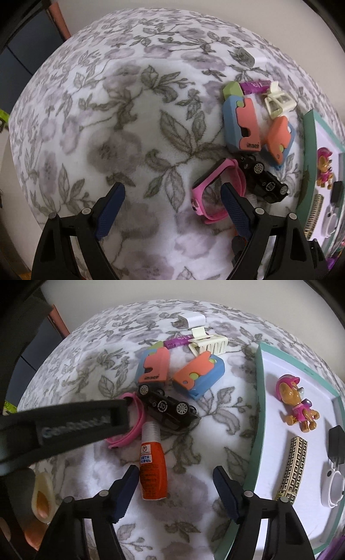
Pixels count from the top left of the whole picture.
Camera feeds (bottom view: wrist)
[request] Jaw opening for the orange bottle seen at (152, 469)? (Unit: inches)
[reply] About 0.9 in.
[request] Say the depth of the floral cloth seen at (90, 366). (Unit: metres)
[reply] Close to 0.202 m.
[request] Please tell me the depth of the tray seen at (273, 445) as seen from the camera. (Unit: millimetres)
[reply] I'd estimate 118 mm.
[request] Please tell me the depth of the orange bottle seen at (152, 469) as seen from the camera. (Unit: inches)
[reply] I'd estimate 4.3 in.
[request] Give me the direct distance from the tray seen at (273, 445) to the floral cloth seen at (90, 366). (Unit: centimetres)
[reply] The distance is about 32.4 cm.
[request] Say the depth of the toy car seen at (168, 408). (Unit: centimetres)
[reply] Maybe 11.5 cm.
